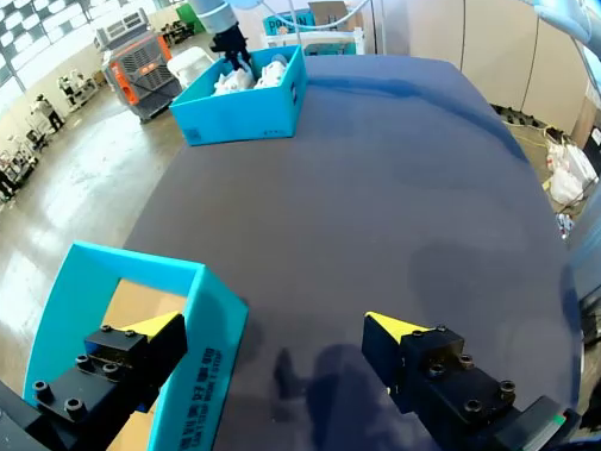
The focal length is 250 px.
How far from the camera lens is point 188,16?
542.2 centimetres

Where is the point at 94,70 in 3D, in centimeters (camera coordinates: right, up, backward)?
(-628.1, 490.3, -471.1)

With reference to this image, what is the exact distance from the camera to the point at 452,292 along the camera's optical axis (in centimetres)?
32.2

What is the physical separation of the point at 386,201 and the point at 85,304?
1.913ft

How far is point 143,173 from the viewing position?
2.02 metres

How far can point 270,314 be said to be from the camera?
0.35m

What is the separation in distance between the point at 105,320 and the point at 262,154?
49.9 cm

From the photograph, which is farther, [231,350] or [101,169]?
[101,169]

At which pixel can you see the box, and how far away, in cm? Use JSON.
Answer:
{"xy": [199, 405], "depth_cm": 21.6}

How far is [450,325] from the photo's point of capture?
294mm

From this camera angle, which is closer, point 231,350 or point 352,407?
point 352,407

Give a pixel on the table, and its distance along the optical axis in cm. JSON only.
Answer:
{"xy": [395, 169], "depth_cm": 47.6}

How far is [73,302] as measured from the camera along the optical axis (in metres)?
0.29

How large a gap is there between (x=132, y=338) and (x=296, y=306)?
0.979ft

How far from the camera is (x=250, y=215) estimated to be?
1.505 ft

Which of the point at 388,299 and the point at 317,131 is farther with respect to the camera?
the point at 317,131

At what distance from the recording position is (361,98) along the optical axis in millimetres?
656

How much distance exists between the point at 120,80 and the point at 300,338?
3.33 metres

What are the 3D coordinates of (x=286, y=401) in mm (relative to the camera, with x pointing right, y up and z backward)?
(-13, -231, -271)
